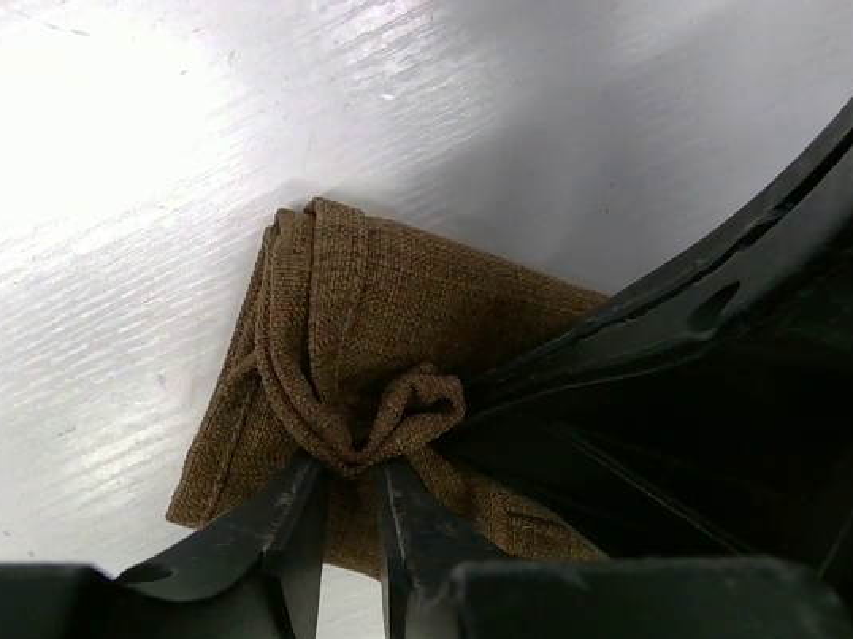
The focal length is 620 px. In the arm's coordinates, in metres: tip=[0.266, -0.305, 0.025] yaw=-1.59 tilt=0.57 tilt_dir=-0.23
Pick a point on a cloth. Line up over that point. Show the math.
Cloth: at (405, 416)
Going straight down, the gripper lands at: (349, 455)
Error right in the picture ≈ 0.011 m
Error up in the picture ≈ 0.014 m
Picture right, in the arm's axes = (cos(yaw), sin(yaw)) = (cos(-1.59), sin(-1.59)) = (-0.019, -1.000)
Picture up, in the arm's axes = (-sin(yaw), cos(yaw)) = (1.000, -0.019)
Move = error right * picture right + error up * picture up = 0.011 * (-0.019, -1.000) + 0.014 * (1.000, -0.019) = (0.014, -0.011) m
Goal = tip + move = (0.266, -0.305) + (0.014, -0.011) = (0.280, -0.316) m
Distance to move = sqrt(0.014^2 + (-0.011)^2) = 0.018 m
Lined up to begin with (within 0.02 m)? 0.018 < 0.02, so yes
